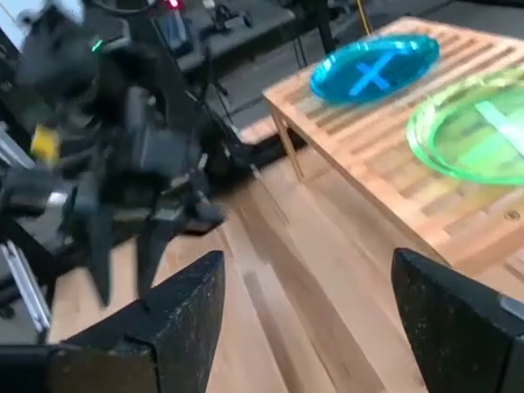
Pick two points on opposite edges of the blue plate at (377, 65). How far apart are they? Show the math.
True span: about 15.2 cm
Opposite edges: (311, 83), (438, 56)
Apparent span = sqrt((438 - 311)^2 + (83 - 56)^2) = 130 px
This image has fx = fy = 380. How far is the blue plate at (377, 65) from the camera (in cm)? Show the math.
Depth = focal length * true span / apparent span = 380 * 15.2 / 130 = 44.4 cm
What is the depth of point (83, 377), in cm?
4.0
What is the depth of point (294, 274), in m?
0.505
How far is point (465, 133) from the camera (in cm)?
32.8
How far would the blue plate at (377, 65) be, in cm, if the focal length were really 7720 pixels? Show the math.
Depth = focal length * true span / apparent span = 7720 * 15.2 / 130 = 902.6 cm
